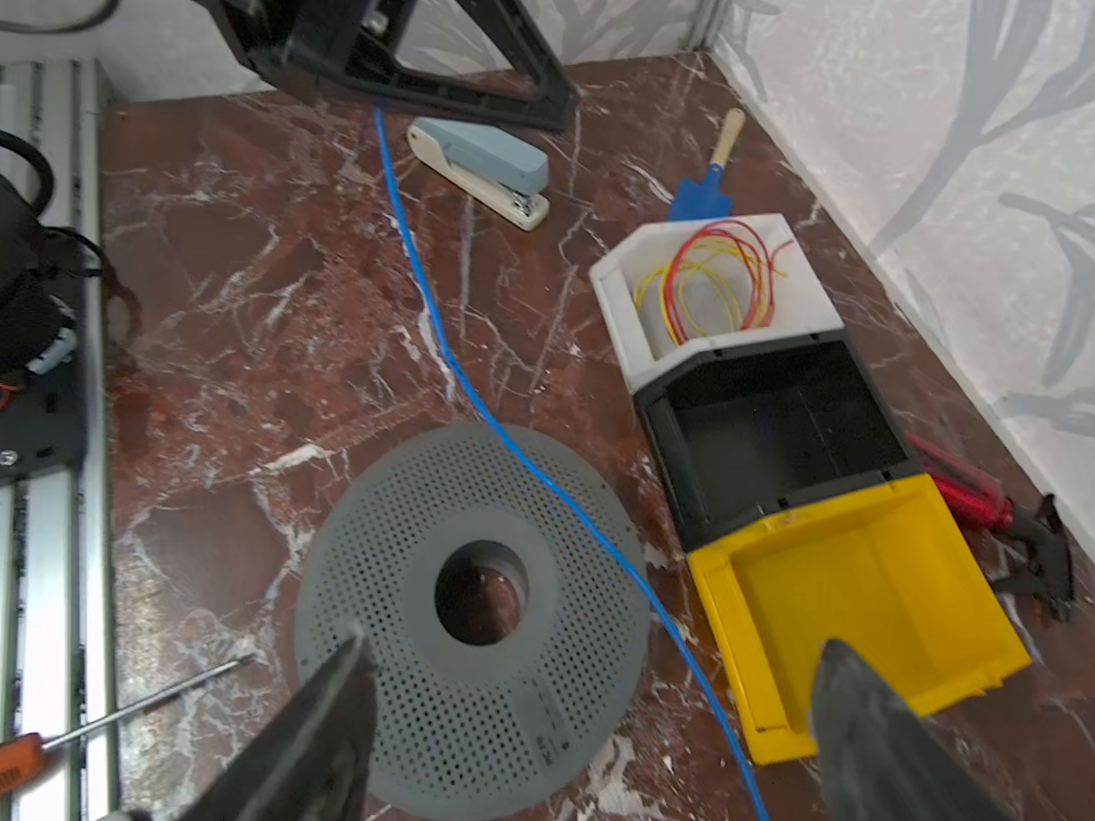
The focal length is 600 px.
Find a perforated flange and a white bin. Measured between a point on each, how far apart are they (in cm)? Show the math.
Perforated flange: at (499, 715), depth ≈ 31.5 cm
White bin: at (646, 352), depth ≈ 48.8 cm
Gap across the image ≈ 19.7 cm
Depth gap = 48.8 - 31.5 = 17.3 cm
Straight-line distance = sqrt(gap across the image^2 + depth gap^2) = sqrt(19.7^2 + 17.3^2) = 26.2 cm
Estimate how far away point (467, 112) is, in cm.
18.6
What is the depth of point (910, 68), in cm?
61.6
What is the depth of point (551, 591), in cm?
35.3
